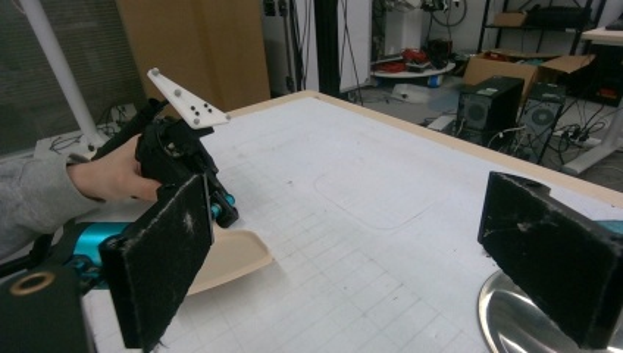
Comparing how far pixel (85, 243) and pixel (83, 196) are from the camera, the nearer is pixel (85, 243).
In camera coordinates, pixel (475, 271) has a depth of 0.293 m.
Pixel (495, 315) has a depth from the camera of 0.250 m.
The scene depth at pixel (168, 133) is 0.339 m.
Pixel (606, 75) lies at roughly 2.294 m from the camera.
The scene depth at pixel (282, 194) is 0.428 m.
